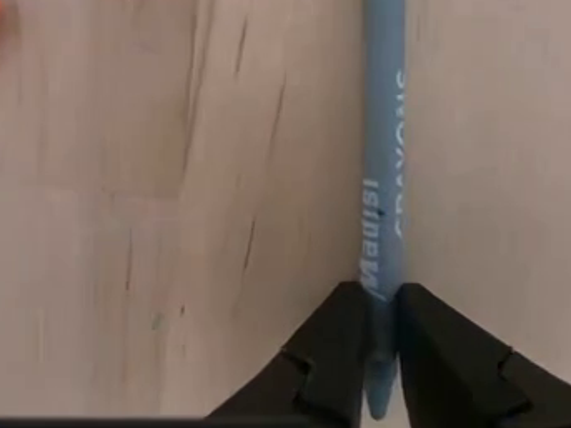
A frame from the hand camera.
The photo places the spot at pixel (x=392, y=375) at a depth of 10.0 centimeters.
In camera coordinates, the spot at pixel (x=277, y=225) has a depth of 9.9 centimeters.
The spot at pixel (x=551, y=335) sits 10.1 centimeters from the camera.
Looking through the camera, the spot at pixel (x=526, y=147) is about 9.7 centimeters away.
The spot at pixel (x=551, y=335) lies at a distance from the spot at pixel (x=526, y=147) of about 3.7 centimeters.
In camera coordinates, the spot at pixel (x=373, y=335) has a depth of 9.8 centimeters.
